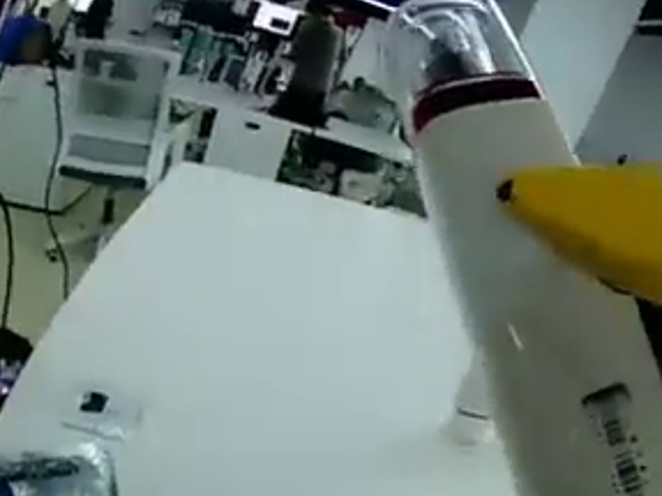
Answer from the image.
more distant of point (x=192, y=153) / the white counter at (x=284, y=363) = point (x=192, y=153)
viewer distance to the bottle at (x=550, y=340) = 3.6 inches
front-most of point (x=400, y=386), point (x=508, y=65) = point (x=508, y=65)
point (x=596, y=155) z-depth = 133.4 inches
